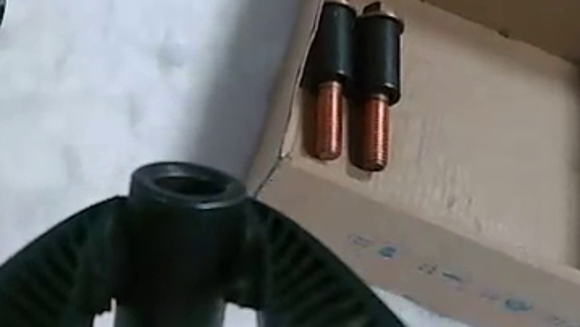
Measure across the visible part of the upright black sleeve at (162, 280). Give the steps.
Real span ≈ 1.8 cm
Endpoints: (119, 276), (230, 287)
Span in pixels = √((230 − 119)² + (287 − 276)²) = 112 px
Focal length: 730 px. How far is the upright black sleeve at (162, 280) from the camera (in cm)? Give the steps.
Distance = focal length × real span ÷ span in pixels = 730 × 1.8 ÷ 112 = 11.7 cm
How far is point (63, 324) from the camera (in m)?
0.097
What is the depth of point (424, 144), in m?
0.285
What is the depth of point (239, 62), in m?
0.287
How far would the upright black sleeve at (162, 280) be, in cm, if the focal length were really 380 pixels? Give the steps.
Distance = focal length × real span ÷ span in pixels = 380 × 1.8 ÷ 112 = 6.1 cm
